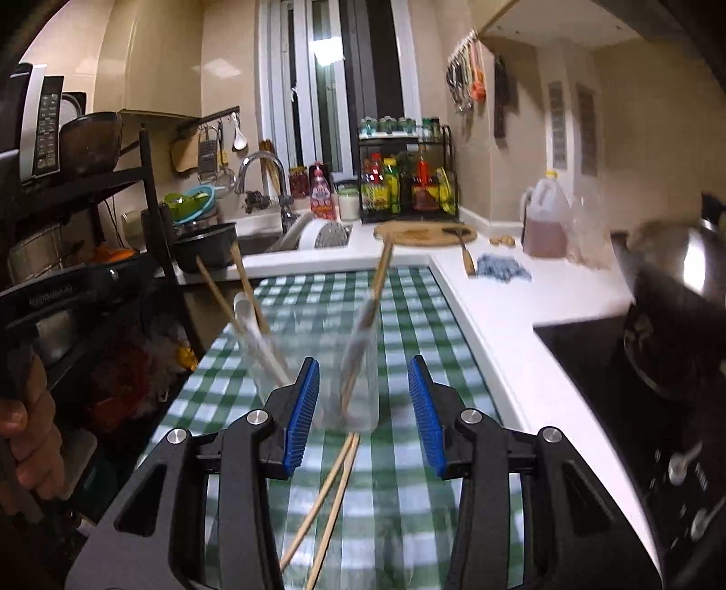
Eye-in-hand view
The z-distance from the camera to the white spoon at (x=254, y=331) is 27.6 centimetres.
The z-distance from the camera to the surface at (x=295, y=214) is 111.3 centimetres.
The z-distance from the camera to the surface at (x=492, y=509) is 4.4 centimetres.
